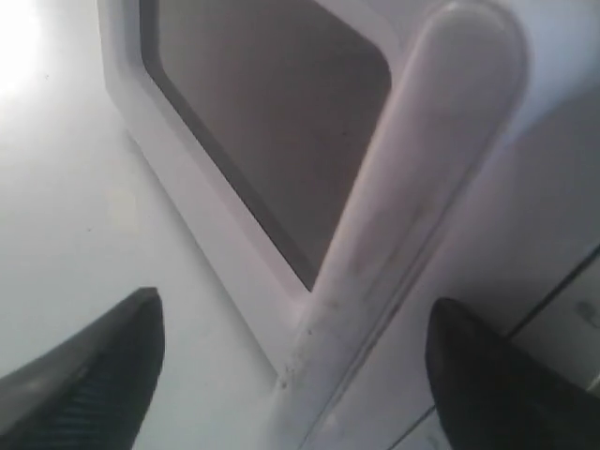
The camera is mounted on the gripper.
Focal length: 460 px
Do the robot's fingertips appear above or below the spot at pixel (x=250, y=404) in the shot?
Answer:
Above.
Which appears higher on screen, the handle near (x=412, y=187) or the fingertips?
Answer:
The handle near (x=412, y=187).
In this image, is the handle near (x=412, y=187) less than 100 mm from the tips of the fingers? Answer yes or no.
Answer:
Yes.
